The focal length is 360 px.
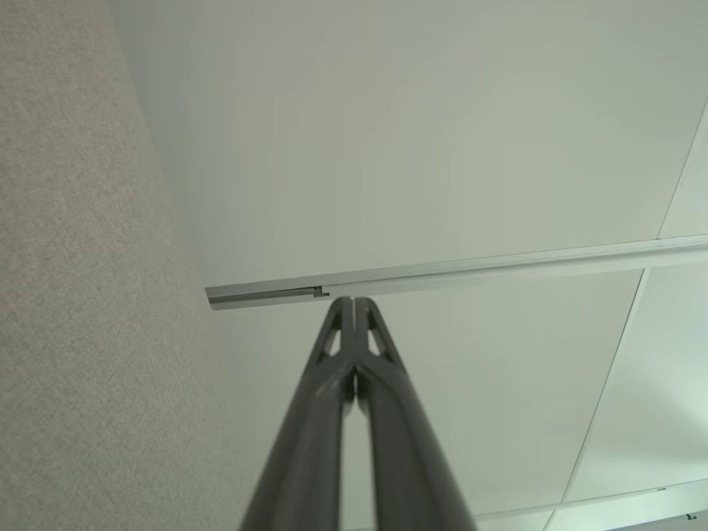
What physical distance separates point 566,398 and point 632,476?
58.9 centimetres

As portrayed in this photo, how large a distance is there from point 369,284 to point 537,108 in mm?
460

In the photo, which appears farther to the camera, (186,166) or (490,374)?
(490,374)

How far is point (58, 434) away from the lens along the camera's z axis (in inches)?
7.30

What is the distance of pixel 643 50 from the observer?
595 millimetres

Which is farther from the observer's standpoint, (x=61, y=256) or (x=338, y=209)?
(x=338, y=209)

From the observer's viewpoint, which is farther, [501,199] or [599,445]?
[599,445]

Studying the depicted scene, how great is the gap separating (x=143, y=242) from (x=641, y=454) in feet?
5.436

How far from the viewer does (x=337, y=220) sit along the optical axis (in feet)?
2.348

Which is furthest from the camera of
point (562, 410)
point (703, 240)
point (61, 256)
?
point (562, 410)

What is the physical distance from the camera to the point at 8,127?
184 millimetres

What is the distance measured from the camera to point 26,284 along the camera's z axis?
181mm

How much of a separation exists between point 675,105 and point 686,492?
153.9 cm

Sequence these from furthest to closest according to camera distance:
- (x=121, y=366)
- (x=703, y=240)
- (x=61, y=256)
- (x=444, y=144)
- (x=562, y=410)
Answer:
(x=562, y=410) → (x=703, y=240) → (x=444, y=144) → (x=121, y=366) → (x=61, y=256)

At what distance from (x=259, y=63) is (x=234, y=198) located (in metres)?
0.231

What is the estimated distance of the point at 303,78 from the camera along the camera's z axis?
593 millimetres

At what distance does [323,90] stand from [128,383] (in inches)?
20.61

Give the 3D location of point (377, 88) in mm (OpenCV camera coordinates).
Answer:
(40, -293, 607)

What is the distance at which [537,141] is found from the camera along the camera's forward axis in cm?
66.3

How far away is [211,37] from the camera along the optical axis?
0.557m

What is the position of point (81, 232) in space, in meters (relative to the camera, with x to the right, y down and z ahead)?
(-0.172, -0.021, 0.228)

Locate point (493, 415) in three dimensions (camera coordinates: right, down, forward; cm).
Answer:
(41.2, 44.4, 103.6)

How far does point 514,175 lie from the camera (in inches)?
27.28
